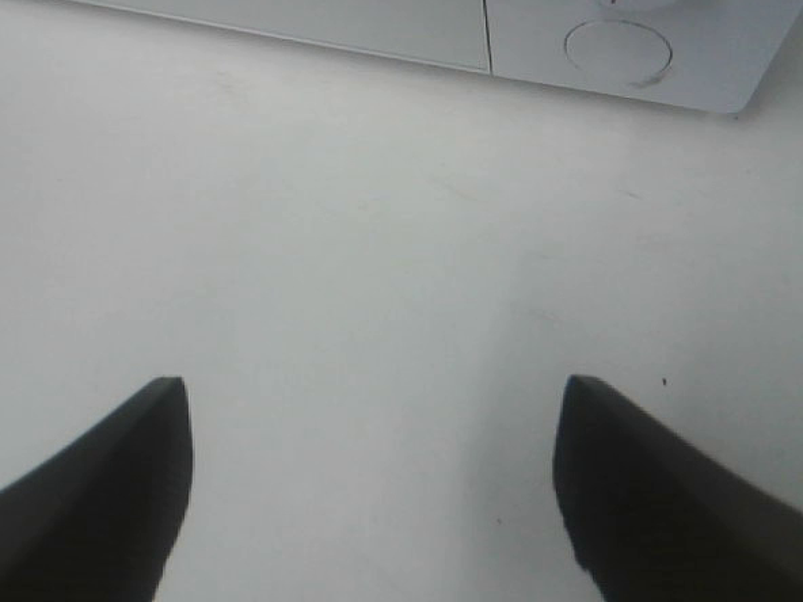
Q1. If the gripper pushed the round flush button near (617, 52) sideways away from itself, which way would the round flush button near (617, 52) slide, left or right, from the camera's view?
A1. Right.

Q2. Without any mirroring error, which side of the gripper does the round flush button near (617, 52) show up on in the camera image, right or left?
A2. Right.

